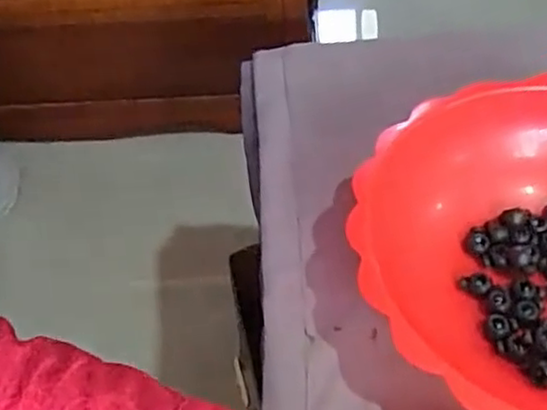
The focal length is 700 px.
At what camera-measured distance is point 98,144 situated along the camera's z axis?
1.361m

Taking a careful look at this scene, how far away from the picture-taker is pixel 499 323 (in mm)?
406

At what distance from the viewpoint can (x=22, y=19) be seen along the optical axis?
112.1cm

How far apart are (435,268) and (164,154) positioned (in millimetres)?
1000

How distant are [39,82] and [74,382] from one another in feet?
3.386

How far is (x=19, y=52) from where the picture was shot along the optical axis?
1.188 m

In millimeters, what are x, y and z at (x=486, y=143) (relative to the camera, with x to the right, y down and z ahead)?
(134, -39, 434)

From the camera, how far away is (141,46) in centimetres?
116.9

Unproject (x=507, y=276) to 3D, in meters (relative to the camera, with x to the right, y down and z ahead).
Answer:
(0.144, 0.044, 0.429)

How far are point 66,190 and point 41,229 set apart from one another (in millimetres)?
88

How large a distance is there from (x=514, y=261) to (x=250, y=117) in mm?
229

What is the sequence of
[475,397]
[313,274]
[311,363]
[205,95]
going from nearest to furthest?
[475,397] < [311,363] < [313,274] < [205,95]

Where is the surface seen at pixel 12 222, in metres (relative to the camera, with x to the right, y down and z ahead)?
(-0.479, 0.031, 1.295)

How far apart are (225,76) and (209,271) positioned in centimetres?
62.5

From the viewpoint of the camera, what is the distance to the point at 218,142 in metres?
1.351

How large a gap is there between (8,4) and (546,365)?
100.3cm

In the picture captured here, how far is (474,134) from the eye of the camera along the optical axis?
43.2cm

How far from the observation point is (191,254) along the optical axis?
1.683 m

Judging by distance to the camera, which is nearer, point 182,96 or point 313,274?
point 313,274

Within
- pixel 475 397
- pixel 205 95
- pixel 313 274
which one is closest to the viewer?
pixel 475 397

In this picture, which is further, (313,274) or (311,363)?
(313,274)

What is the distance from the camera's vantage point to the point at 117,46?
1.171m

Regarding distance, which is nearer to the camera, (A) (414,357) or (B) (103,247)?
(A) (414,357)
